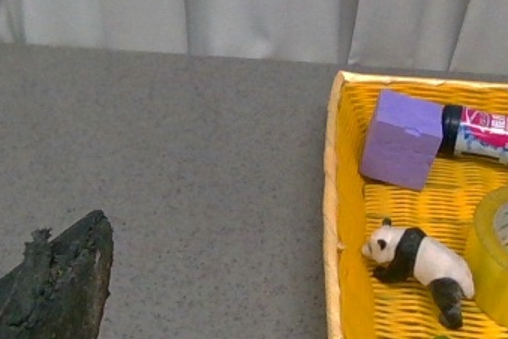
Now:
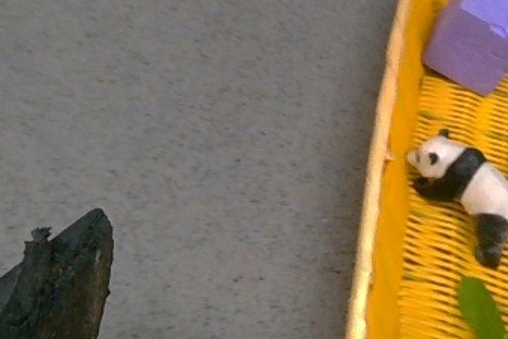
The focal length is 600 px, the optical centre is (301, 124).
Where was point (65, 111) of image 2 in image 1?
hidden
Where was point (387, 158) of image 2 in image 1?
[339, 247]
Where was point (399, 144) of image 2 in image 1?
[350, 238]
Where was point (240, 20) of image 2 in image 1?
[199, 173]
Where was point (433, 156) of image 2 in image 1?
[381, 242]
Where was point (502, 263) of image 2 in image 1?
[465, 323]
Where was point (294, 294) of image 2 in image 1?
out of view
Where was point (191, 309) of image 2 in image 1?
out of view
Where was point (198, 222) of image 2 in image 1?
out of view
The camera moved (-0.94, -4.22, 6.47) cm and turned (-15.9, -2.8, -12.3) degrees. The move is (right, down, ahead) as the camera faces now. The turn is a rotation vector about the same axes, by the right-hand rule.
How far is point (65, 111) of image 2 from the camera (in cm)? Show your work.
Match in image 1: hidden, so can't triangulate
Estimated depth ~ 39.6 cm
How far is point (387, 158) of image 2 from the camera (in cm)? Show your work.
Match in image 1: (339, 247)
Lens distortion: small
Corrected for the turn = (339, 247) rotated by (15.9, 2.8, 12.3) degrees = (359, 88)
Parallax in y = 88 - 158 = -70 px
Pixels from centre = 88 - 124 = -36 px
Depth = (focal length * move down - pixels from centre * move ahead) / parallax = (600 * (-4.22) - (-36) * 6.47) / (-70) = (-2532 - (-232.92)) / (-70) = -2299.08 / (-70) = 32.8 cm
